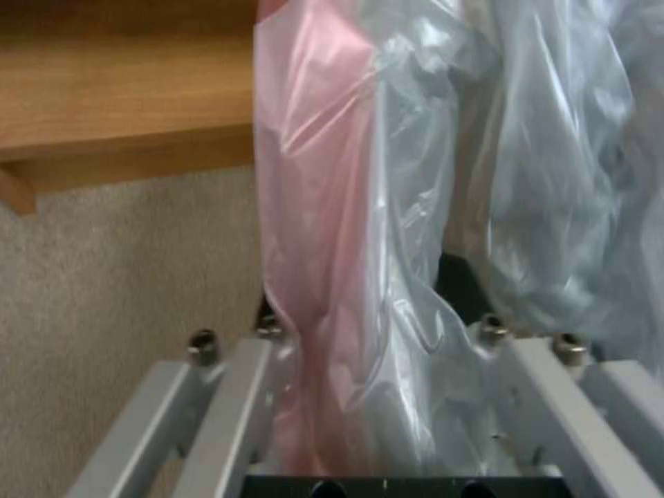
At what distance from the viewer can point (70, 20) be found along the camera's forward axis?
27.8cm

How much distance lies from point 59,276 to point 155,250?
7.7 cm

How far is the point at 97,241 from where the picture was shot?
0.304 meters

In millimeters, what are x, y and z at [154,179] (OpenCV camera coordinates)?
(-175, -52, 331)

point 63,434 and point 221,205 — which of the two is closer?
point 63,434

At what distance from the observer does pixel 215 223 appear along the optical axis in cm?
33.5

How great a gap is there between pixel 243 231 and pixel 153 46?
0.144 meters

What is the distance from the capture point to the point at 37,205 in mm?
299

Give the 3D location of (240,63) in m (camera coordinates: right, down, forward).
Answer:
(-0.084, -0.128, 0.309)

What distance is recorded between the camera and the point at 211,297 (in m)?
0.316

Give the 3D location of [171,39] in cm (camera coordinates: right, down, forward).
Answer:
(-14.2, -14.0, 29.7)

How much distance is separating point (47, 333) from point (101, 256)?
6.0 centimetres

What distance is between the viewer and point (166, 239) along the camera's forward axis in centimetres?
31.9

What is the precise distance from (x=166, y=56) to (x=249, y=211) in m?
0.126

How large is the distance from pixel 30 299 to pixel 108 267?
0.192 feet

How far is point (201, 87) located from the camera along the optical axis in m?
0.292

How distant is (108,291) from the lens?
0.295 metres

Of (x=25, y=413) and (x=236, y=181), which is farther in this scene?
(x=236, y=181)

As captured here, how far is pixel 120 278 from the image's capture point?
30.0 cm

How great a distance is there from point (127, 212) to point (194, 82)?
113mm
